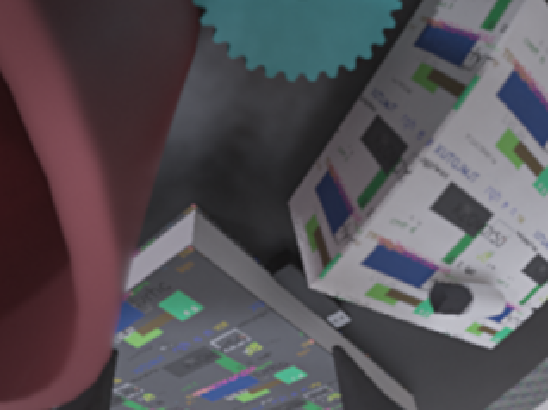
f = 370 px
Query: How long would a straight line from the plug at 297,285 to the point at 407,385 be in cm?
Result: About 16.2 centimeters, straight-line.
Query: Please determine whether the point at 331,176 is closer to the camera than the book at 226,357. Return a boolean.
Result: true
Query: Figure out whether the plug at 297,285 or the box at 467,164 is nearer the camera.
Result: The box is closer to the camera.
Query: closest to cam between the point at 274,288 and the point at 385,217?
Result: The point at 385,217.
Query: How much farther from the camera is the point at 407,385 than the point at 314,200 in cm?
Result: It's 12.1 centimeters deeper.
